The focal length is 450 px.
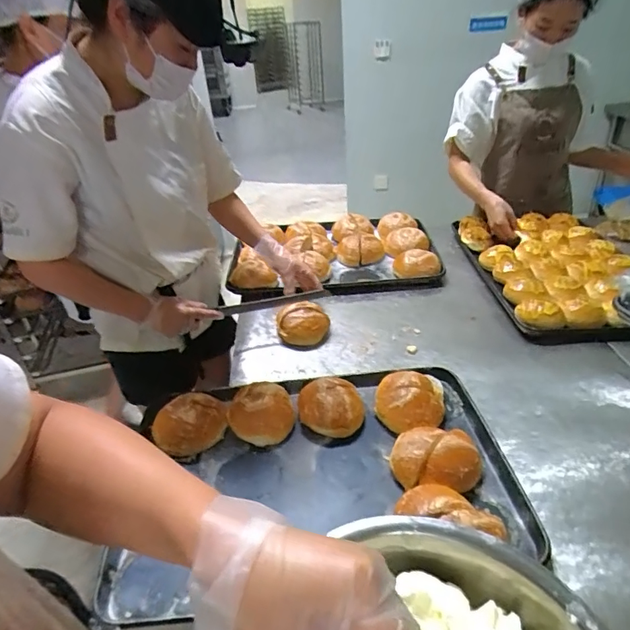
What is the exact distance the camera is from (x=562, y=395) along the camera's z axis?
853 mm

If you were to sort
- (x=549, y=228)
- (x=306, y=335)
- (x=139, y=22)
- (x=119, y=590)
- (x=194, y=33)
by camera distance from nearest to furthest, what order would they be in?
1. (x=119, y=590)
2. (x=139, y=22)
3. (x=194, y=33)
4. (x=306, y=335)
5. (x=549, y=228)

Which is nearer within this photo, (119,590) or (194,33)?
(119,590)

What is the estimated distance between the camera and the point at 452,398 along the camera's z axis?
88.7 centimetres

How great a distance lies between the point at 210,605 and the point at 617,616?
22.55 inches

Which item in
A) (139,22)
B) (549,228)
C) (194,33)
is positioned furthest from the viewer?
(549,228)

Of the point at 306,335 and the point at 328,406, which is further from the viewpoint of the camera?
the point at 306,335

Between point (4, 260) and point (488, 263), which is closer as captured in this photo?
point (488, 263)

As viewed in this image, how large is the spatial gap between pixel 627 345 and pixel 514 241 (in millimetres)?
456

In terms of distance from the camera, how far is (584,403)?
83.2cm

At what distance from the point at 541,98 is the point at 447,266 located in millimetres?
596

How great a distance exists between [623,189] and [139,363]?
5.816 feet

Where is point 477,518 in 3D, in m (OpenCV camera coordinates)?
(0.221, 0.275, 0.606)

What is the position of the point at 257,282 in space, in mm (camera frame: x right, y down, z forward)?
(-160, -91, 1242)

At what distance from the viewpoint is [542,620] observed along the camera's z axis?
0.491m

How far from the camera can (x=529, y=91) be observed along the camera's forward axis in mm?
1390

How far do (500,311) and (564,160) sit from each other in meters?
0.673

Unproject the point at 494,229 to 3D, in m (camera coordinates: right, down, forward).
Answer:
(0.532, -0.253, 1.323)

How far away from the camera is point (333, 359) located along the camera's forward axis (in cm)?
99.4

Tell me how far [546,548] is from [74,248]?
3.065 ft

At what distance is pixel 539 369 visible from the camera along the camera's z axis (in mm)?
916

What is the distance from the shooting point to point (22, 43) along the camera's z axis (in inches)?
38.82

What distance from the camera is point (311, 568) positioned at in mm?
216
